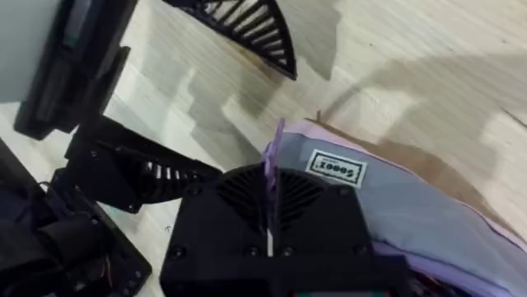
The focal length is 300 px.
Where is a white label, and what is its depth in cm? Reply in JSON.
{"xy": [338, 168], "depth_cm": 20.8}
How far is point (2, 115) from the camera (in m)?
0.472
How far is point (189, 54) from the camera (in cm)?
31.3
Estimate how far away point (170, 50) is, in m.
0.321
